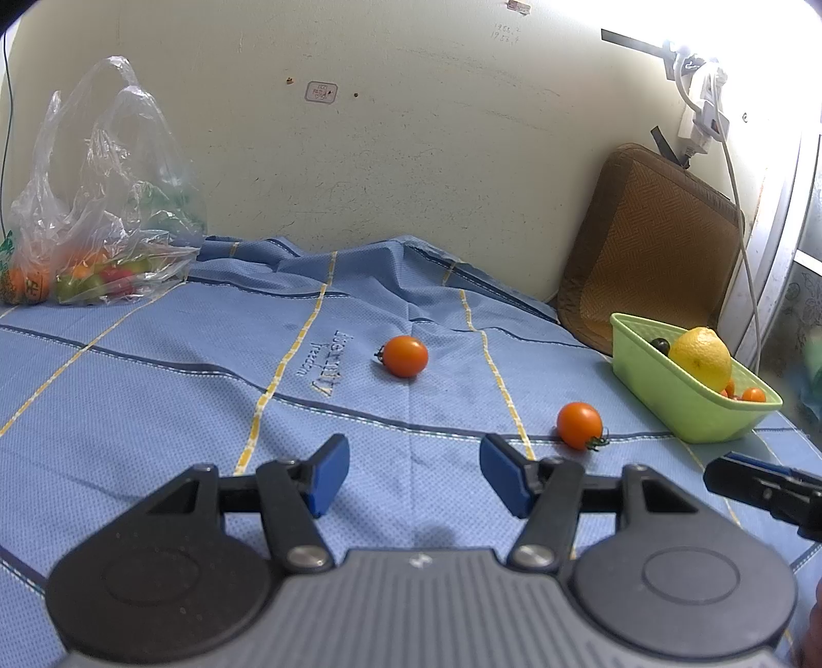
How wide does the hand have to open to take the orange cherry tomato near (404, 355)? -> 3.0 cm
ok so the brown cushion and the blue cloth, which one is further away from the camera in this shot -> The brown cushion
